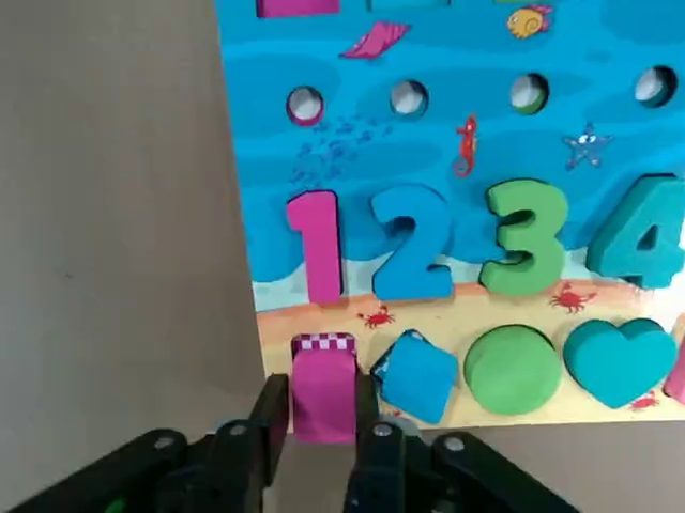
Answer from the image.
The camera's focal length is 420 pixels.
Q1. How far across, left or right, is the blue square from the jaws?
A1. Right 3.6 cm

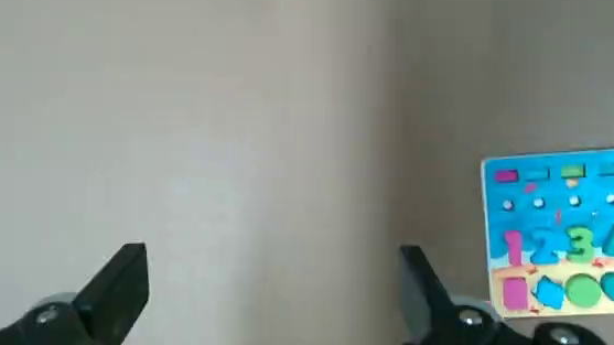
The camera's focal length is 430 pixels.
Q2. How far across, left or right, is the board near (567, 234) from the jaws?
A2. Right 29.6 cm

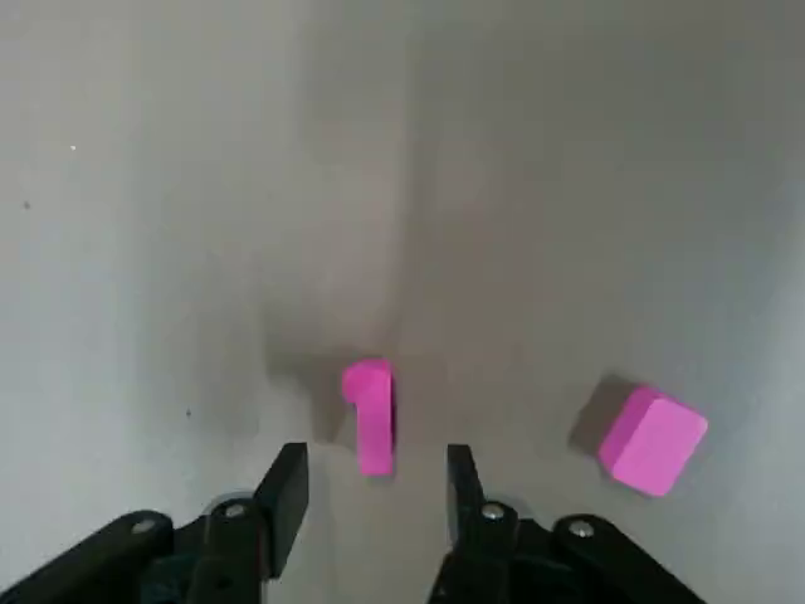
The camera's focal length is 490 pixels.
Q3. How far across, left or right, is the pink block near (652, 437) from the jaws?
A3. Right 9.3 cm

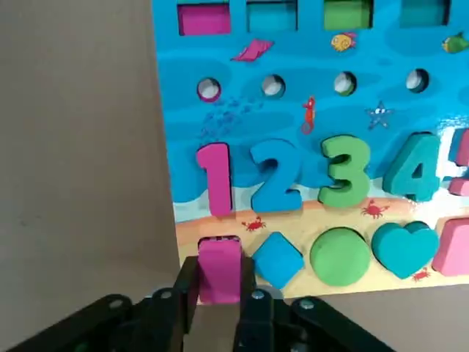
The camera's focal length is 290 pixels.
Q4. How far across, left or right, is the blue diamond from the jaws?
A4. Right 3.3 cm

